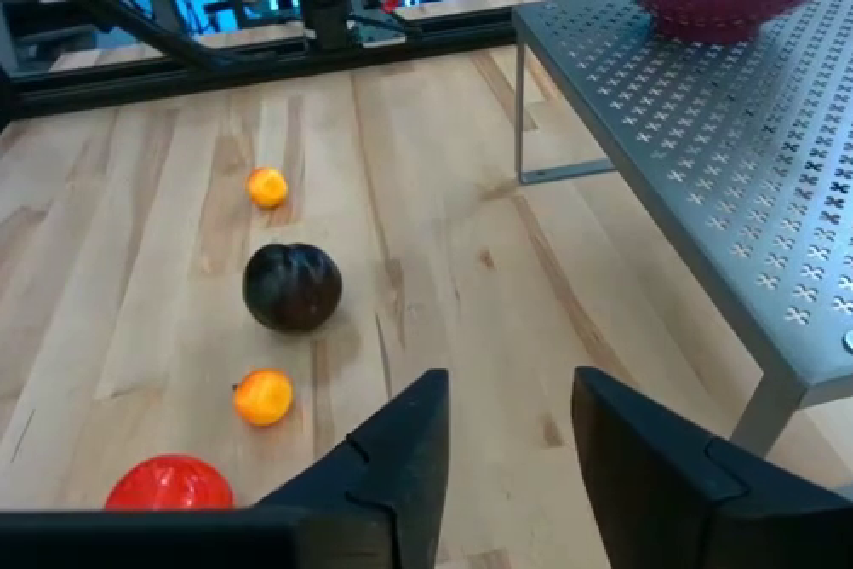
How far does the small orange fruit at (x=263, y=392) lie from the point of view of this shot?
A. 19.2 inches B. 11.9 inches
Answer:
B. 11.9 inches
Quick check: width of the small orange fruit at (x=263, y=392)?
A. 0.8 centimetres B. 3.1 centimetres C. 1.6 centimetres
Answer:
B. 3.1 centimetres
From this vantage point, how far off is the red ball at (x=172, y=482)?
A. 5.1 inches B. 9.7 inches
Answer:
B. 9.7 inches
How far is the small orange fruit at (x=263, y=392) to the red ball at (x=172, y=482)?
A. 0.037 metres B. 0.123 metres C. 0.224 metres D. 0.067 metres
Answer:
D. 0.067 metres
